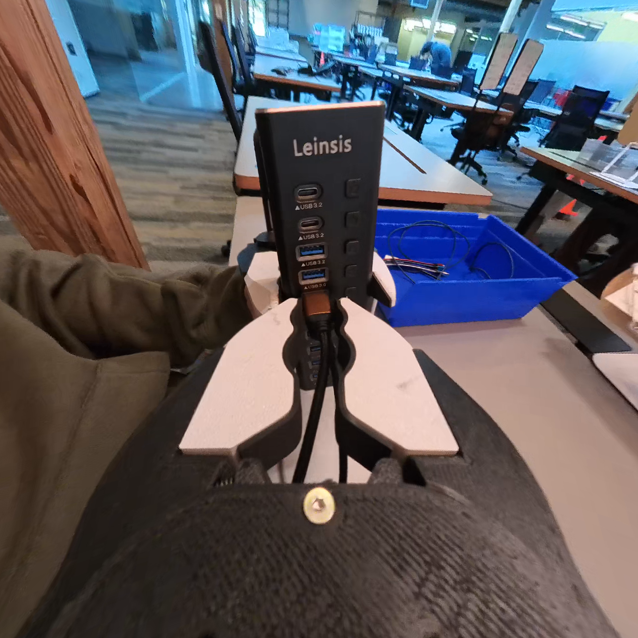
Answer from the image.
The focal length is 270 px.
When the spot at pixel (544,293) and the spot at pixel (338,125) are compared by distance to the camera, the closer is the spot at pixel (338,125).
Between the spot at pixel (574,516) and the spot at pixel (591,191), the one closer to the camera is the spot at pixel (574,516).
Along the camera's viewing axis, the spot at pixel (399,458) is 63 mm out.
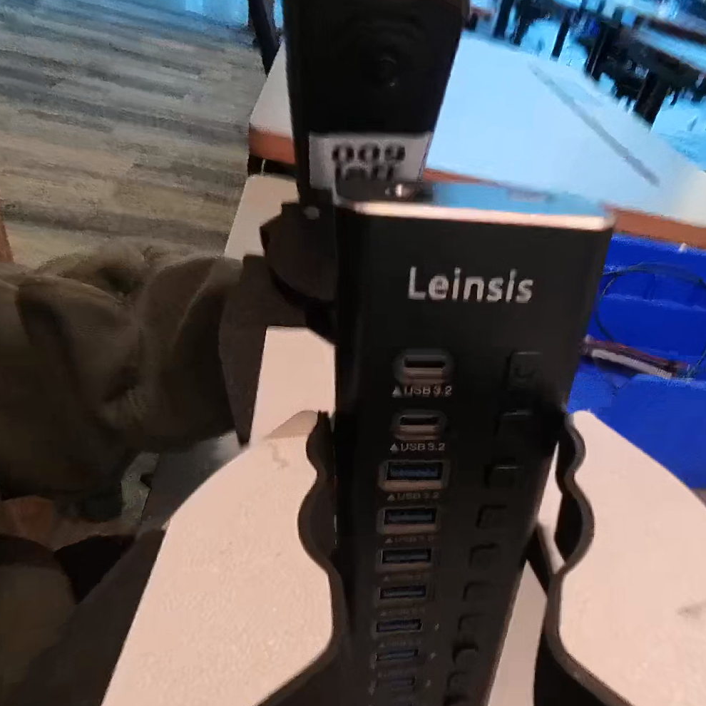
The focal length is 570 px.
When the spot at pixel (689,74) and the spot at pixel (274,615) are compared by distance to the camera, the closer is the spot at pixel (274,615).
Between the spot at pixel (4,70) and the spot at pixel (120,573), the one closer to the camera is the spot at pixel (120,573).
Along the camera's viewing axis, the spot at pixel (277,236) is 206 mm out.
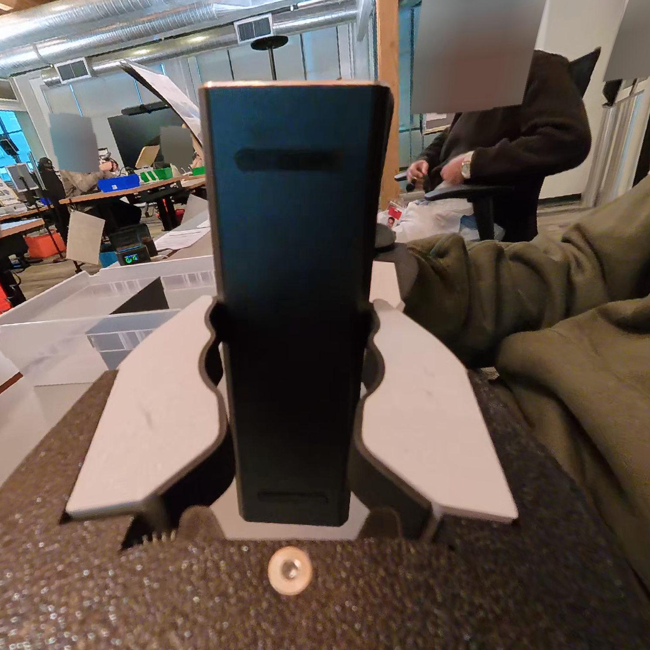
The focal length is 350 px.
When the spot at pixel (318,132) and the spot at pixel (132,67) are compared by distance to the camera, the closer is the spot at pixel (318,132).
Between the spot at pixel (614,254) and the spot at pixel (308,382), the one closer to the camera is the spot at pixel (308,382).
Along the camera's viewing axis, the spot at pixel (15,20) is 4309 mm out.
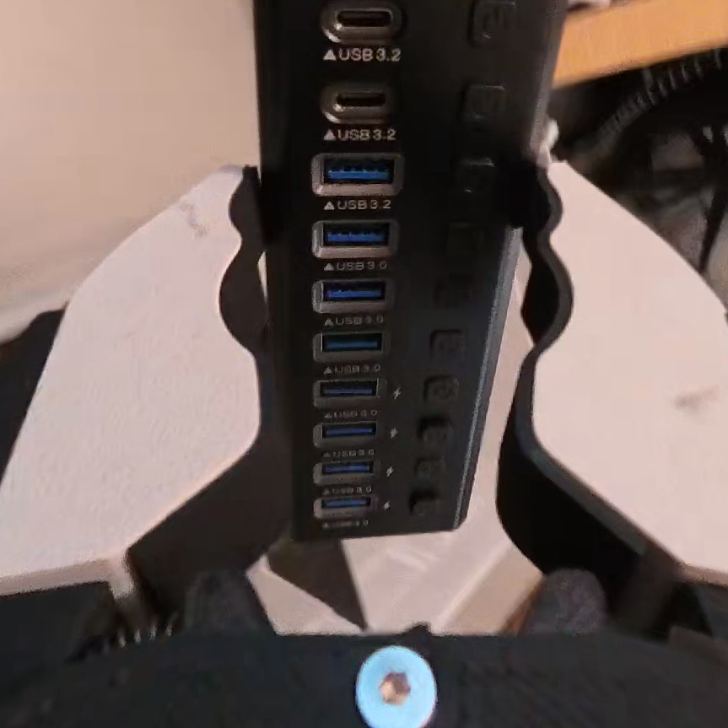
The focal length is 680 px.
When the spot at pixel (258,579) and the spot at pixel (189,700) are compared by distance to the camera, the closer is the spot at pixel (189,700).
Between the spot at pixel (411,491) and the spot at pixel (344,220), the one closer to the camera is the spot at pixel (344,220).
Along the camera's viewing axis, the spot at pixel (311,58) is 99 mm out.
